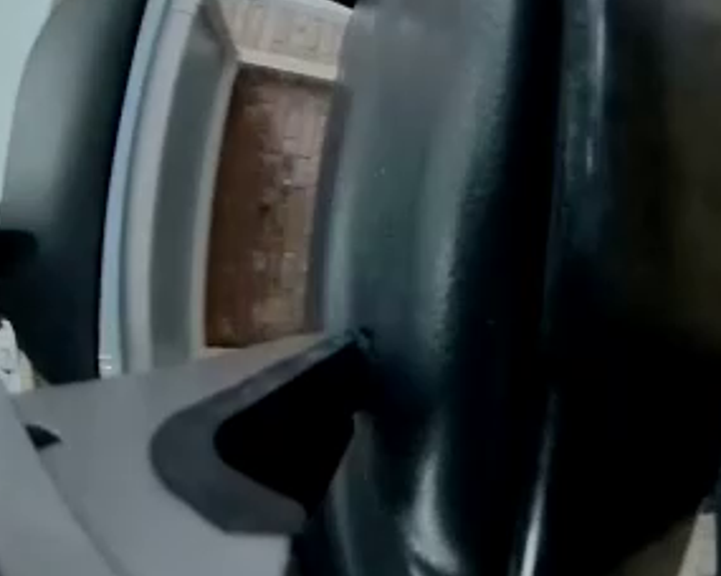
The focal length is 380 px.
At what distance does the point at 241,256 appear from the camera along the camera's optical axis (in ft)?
5.429

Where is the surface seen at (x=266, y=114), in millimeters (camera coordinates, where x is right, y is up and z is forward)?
(-411, 660, 1499)

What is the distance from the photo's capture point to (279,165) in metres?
1.571

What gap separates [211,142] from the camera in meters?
1.381

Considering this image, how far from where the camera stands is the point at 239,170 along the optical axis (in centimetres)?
155.0

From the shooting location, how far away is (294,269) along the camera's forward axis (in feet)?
5.600

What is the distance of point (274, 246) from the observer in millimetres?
1666

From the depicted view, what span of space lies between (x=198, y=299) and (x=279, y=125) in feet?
2.512

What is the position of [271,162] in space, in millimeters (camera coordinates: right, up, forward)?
(-376, 480, 1561)

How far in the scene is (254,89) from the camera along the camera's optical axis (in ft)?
4.778

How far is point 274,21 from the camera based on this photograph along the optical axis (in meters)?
1.345

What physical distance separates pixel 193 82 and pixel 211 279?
91.4 cm

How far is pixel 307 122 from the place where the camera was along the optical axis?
1531 mm

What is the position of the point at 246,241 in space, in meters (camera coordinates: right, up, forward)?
(-0.463, 0.173, 1.641)
